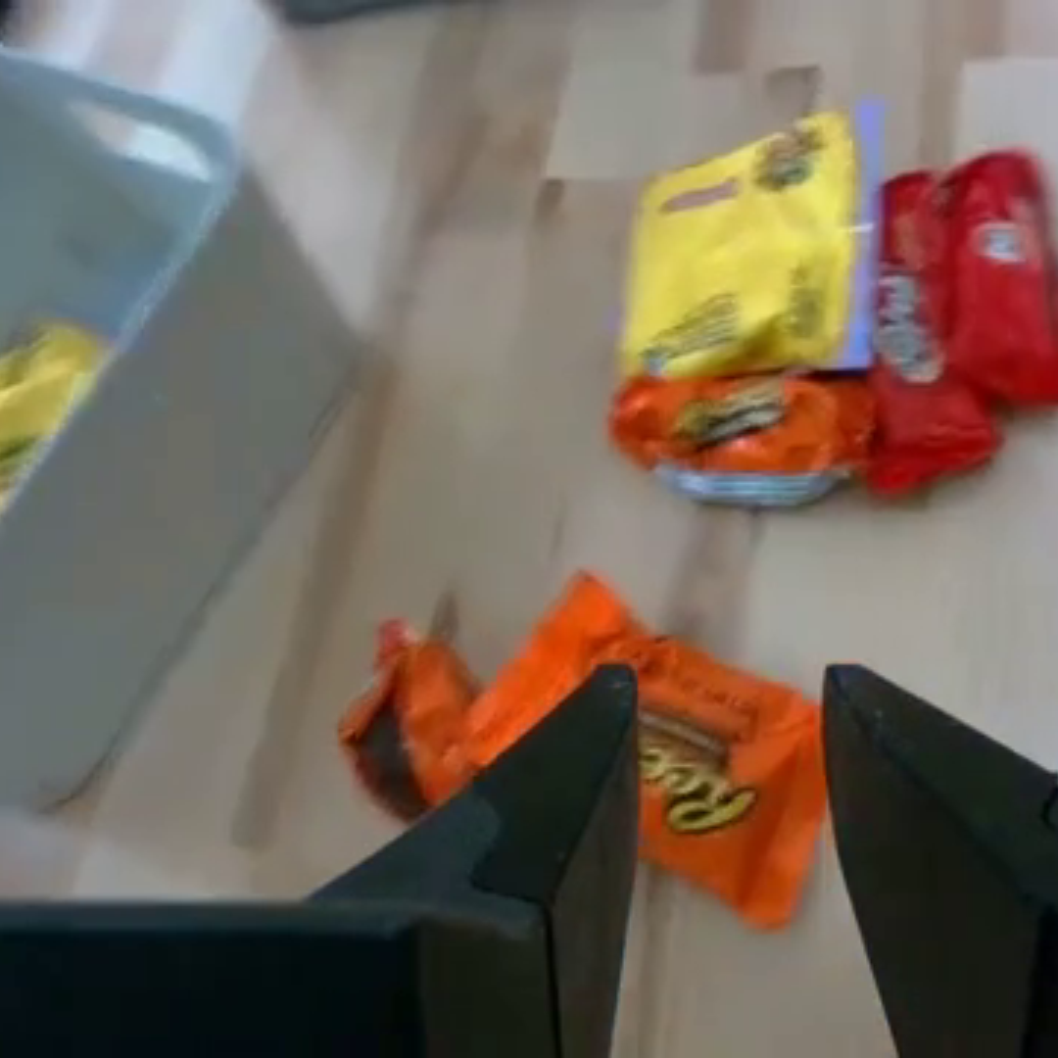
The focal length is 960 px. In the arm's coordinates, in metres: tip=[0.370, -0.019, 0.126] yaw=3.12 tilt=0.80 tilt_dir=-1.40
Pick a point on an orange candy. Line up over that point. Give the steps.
Orange candy: at (683, 771)
Spot straight below the gripper: (795, 840)
Error right in the image ≈ -0.024 m
Error up in the image ≈ 0.014 m
Image right, in the arm's axes = (cos(yaw), sin(yaw)) = (cos(3.12), sin(3.12)) = (-1.000, 0.022)
Image up, in the arm's axes = (-sin(yaw), cos(yaw)) = (-0.022, -1.000)
Move = error right * image right + error up * image up = -0.024 * (-1.000, 0.022) + 0.014 * (-0.022, -1.000) = (0.024, -0.015) m
Target = tip + move = (0.370, -0.019) + (0.024, -0.015) = (0.394, -0.034) m
Length of the move = sqrt(0.024^2 + (-0.015)^2) = 0.028 m
Lined up already (within 0.02 m)? 0.028 >= 0.02, so no
